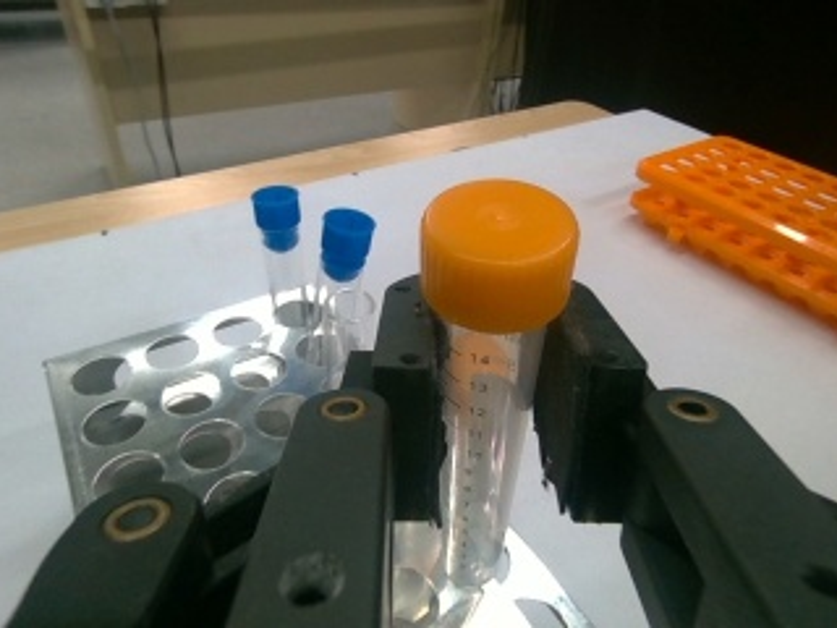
If the blue-capped tube @ [275, 200] were dragged vertically to the bottom of the photo, would the bottom-left quarter contain it?
A: yes
B: no
A

If a radar at the camera scanned the scene, which of the blue-capped tube @ [275, 200] or the orange-capped tube @ [498, 228] would give the shorter echo delay?
A: the blue-capped tube
B: the orange-capped tube
B

Compared with panning left, does panning the camera right carry less or more chance of the blue-capped tube @ [275, 200] blocking the middle of the view?
A: less
B: more
A

